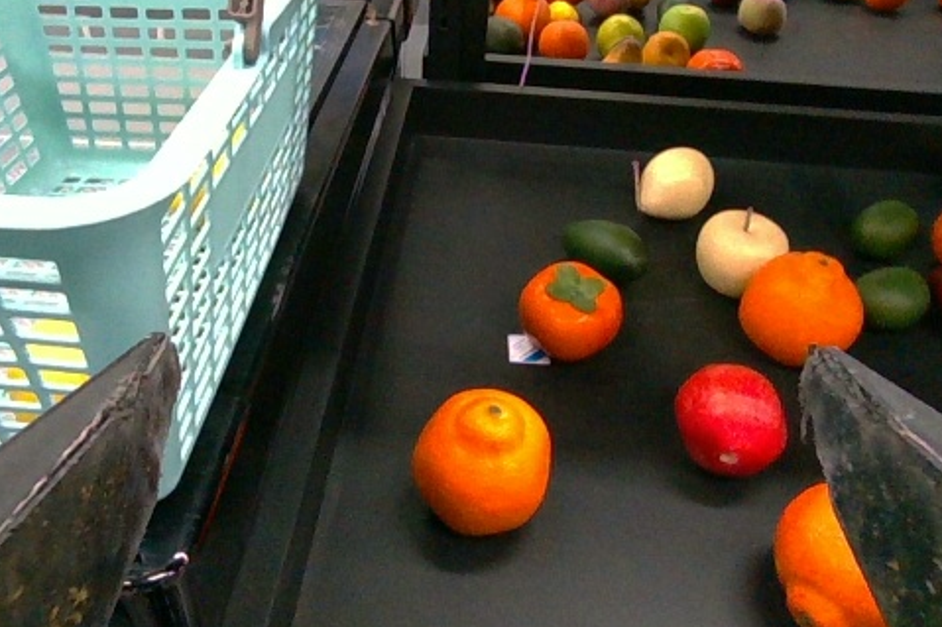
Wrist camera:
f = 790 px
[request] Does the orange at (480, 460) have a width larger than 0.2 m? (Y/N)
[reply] N
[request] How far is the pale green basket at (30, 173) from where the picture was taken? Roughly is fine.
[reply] roughly 0.60 m
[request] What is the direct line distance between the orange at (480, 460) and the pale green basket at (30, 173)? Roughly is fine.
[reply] roughly 0.40 m
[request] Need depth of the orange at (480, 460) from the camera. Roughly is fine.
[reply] roughly 0.48 m
